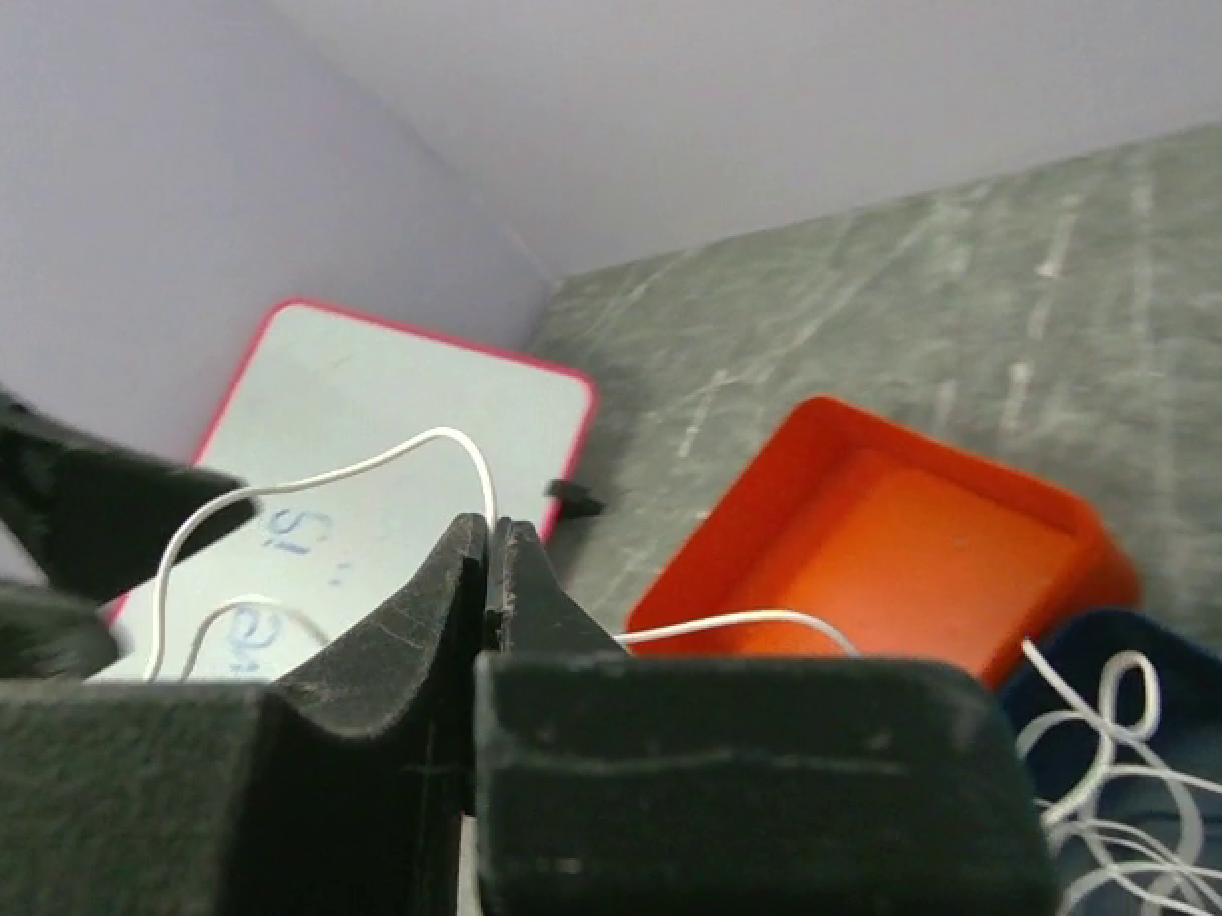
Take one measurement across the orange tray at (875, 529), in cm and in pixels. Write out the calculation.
Real size ~ 20.4 cm
Opposite edges: (714, 511), (1132, 577)
Size in pixels = sqrt((1132 - 714)**2 + (577 - 511)**2) = 423 px
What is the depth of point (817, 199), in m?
0.665
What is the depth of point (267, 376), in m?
0.722
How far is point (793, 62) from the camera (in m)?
0.576
